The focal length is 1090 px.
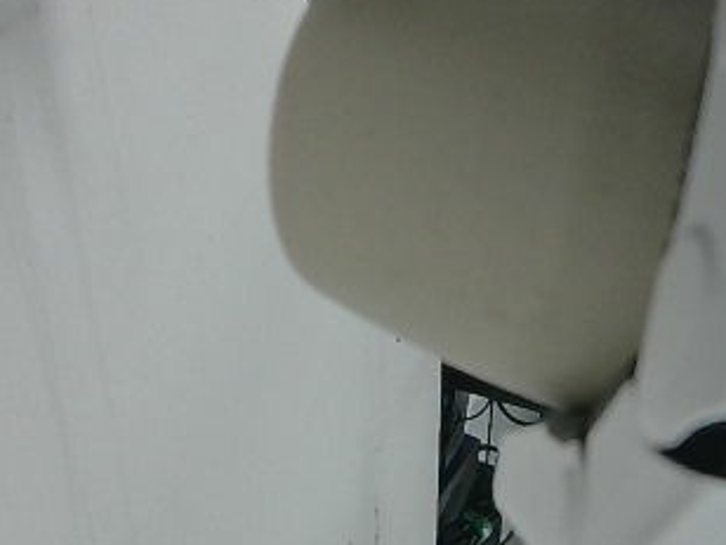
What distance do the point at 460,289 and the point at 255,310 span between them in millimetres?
459

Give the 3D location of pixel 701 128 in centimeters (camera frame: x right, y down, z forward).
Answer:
(2.7, -1.1, 8.4)

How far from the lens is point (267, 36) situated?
503 mm

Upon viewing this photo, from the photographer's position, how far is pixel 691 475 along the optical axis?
0.086 meters

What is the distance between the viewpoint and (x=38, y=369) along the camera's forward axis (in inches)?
16.61

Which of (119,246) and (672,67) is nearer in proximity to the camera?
(672,67)

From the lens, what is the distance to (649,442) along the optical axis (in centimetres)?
9.0

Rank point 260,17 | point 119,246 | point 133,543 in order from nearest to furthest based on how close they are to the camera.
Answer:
point 119,246 → point 260,17 → point 133,543

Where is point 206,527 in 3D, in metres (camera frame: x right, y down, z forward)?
(-0.081, 0.133, 0.589)

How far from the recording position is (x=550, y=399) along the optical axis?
11.7cm

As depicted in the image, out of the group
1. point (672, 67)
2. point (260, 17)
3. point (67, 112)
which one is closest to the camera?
point (672, 67)

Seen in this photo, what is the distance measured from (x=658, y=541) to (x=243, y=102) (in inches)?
16.78

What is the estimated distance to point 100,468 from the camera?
1.577 ft

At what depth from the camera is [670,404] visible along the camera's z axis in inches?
3.38

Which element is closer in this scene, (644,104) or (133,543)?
(644,104)

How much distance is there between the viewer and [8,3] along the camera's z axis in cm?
35.3

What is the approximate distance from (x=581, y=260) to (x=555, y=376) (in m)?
0.014

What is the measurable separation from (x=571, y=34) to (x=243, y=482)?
53.6cm

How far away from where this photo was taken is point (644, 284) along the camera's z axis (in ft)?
0.335

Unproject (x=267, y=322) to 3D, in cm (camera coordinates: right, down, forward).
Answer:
(-5.0, 2.6, 58.8)

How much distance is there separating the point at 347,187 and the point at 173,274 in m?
0.376

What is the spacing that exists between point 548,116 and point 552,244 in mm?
13

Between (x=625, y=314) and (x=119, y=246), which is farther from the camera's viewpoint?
(x=119, y=246)
